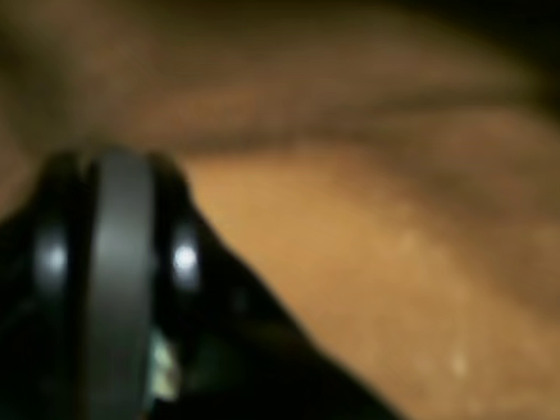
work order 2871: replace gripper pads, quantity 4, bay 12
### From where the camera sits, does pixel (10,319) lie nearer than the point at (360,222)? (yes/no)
yes

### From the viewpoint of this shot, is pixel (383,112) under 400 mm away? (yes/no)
yes

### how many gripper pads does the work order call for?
4 pads

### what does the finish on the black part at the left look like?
smooth and glossy, with bright highlights

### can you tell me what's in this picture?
it's a blurry close-up with a shiny black and grey gripper-like part on the left, in front of a tan surface with a darker brownish area behind it.

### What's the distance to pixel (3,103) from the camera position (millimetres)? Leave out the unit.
129

